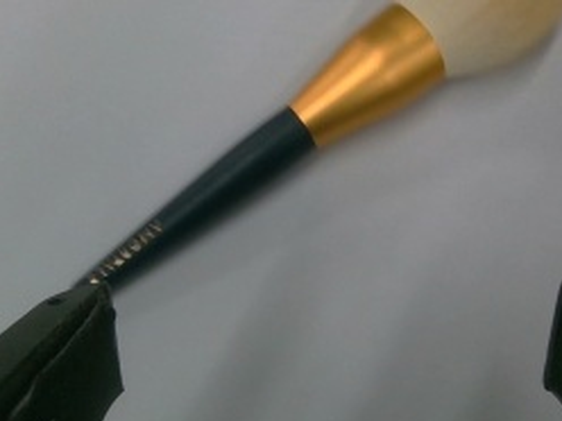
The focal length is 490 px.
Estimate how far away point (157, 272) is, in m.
0.17
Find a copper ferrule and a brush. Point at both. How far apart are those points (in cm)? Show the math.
Copper ferrule: at (386, 66), depth ~ 15.0 cm
Brush: at (429, 41), depth ~ 14.6 cm
Difference across the image ~ 1.4 cm
Depth difference = 15.0 - 14.6 = 0.4 cm
Straight-line distance = sqrt(difference across the image**2 + depth difference**2) = sqrt(1.4**2 + 0.4**2) = 1.5 cm
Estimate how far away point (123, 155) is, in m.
0.17
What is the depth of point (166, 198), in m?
0.17
